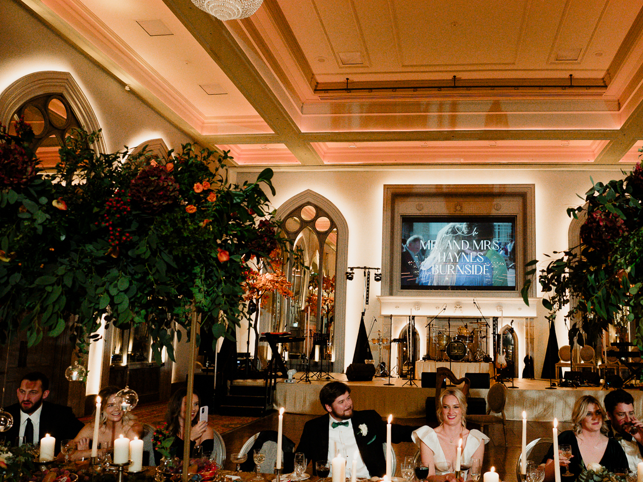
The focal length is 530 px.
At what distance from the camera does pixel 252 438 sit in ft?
10.4

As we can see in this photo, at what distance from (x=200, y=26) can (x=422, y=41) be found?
9.93 ft

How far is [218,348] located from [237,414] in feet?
5.75

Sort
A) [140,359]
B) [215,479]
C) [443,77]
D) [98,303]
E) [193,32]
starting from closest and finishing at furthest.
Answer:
[98,303] < [215,479] < [193,32] < [443,77] < [140,359]

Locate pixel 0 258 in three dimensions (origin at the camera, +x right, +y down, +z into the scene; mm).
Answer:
(-995, 61, 1901)

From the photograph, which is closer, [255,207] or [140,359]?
[255,207]

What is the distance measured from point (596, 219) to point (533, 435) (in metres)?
5.80

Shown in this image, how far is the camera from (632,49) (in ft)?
23.1

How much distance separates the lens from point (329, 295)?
11.7 m

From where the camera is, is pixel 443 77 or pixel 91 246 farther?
pixel 443 77

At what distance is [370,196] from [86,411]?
6609 mm

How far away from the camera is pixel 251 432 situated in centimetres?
728

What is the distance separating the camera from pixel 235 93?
9.45 m

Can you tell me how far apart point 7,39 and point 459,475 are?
277 inches

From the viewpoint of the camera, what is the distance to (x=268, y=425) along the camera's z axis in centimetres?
785

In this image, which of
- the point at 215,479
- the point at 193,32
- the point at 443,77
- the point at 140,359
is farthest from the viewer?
the point at 140,359

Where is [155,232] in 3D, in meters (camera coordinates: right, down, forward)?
(-0.51, -0.02, 1.81)

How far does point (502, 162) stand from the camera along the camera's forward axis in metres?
10.8

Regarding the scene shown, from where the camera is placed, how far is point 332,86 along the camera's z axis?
9.58 m

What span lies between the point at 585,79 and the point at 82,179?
8484 mm

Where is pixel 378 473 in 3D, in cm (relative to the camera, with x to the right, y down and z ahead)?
(36, 141, 314)

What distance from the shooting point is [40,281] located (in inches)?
70.0
